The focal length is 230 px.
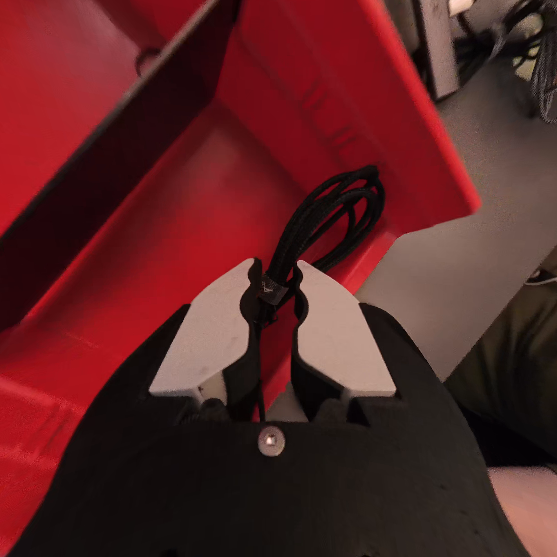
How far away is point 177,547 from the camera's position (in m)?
0.04

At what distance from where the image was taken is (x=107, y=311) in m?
0.16

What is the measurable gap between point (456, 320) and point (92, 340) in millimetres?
363

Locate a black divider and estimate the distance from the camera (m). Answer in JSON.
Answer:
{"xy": [120, 135], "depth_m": 0.090}

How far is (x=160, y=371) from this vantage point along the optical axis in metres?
0.07

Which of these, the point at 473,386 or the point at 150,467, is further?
the point at 473,386

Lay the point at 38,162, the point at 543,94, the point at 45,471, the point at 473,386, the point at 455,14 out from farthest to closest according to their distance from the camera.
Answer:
the point at 473,386 → the point at 543,94 → the point at 455,14 → the point at 38,162 → the point at 45,471

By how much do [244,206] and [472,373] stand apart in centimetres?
47.9

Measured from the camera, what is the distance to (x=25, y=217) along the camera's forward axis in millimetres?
76

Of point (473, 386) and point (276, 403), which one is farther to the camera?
point (473, 386)

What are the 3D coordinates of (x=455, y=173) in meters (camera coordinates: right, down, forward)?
(0.078, -0.046, 0.103)

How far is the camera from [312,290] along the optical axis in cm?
10.1

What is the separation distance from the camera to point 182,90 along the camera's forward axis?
0.353ft

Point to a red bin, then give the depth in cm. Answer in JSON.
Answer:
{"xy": [316, 90], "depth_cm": 11.0}

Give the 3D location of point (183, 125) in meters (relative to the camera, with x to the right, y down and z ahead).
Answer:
(-0.058, -0.093, 0.142)

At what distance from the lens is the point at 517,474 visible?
0.20 m

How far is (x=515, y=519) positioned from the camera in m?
0.18

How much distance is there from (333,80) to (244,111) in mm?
70

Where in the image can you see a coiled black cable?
[340, 205]

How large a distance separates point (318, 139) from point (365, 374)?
0.13 meters
